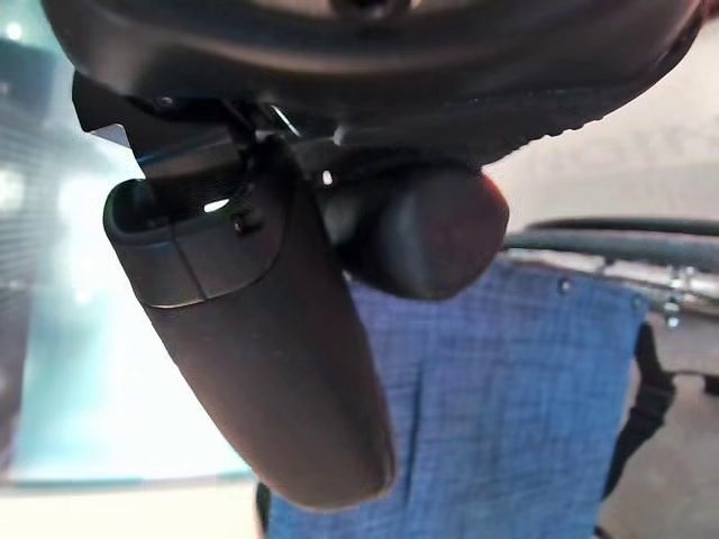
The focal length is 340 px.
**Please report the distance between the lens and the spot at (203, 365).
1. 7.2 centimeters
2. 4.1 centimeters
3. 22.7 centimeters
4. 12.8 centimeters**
1

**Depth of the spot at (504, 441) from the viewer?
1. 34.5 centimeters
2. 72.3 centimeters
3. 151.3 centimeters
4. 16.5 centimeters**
1

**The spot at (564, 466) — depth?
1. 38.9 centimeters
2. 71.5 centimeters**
1

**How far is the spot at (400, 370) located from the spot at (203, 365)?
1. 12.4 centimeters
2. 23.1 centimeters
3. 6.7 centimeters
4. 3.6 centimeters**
2

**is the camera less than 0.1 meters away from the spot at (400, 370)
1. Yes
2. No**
2

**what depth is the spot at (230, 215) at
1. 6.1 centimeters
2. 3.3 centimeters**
1

